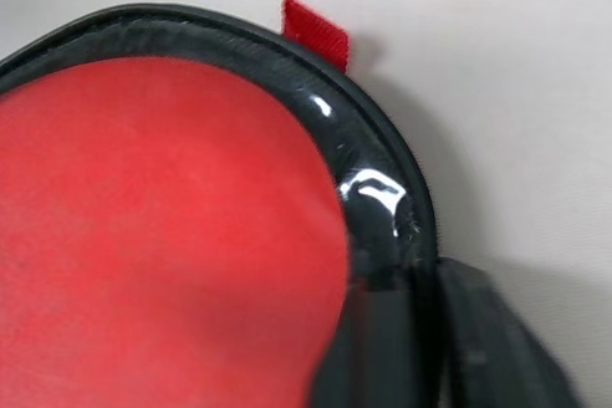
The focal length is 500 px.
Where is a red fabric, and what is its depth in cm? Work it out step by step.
Position in the image: (305, 26)
Edges: (282, 12), (349, 55)
Size in pixels = √((349 - 282)² + (55 - 12)²) = 80 px
Real size ≈ 2.2 cm
Distance = focal length · real size / size in pixels = 500 · 2.2 / 80 = 13.8 cm
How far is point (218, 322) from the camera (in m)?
0.11
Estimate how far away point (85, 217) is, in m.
0.13
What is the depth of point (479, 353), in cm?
7.0
